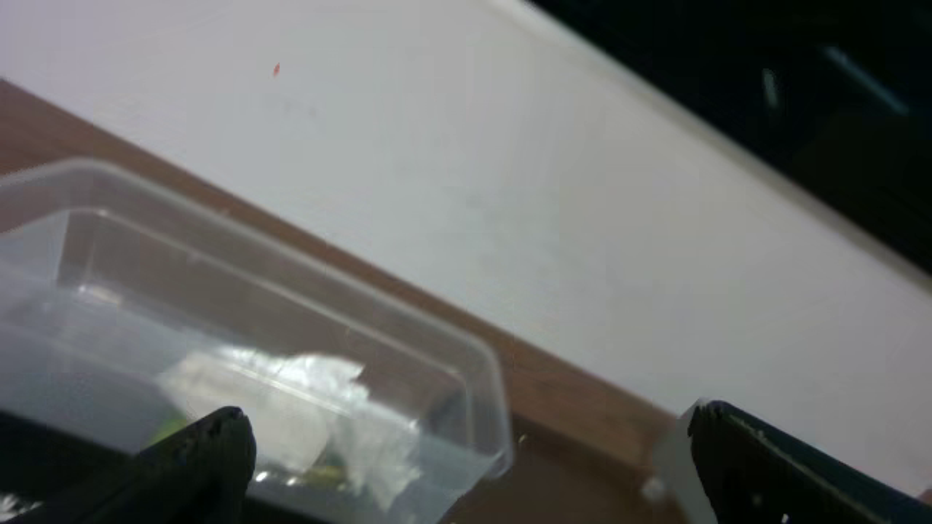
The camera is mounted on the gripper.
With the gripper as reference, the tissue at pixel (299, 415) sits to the left.
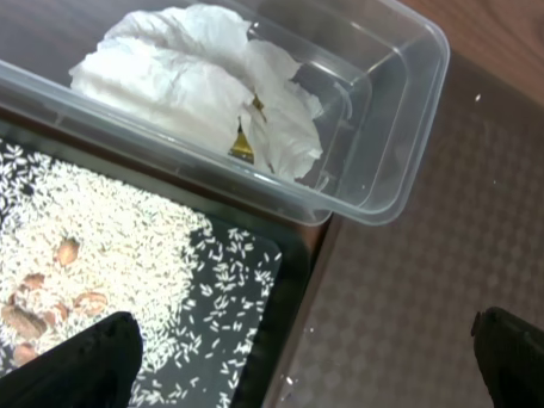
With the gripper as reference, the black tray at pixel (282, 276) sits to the left.
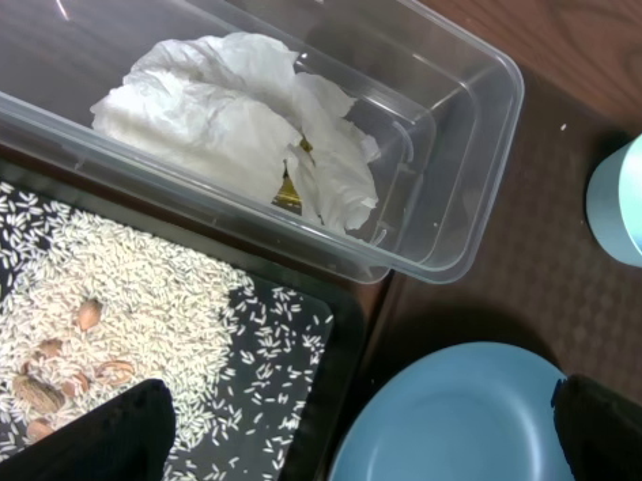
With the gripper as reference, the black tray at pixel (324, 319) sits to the left.
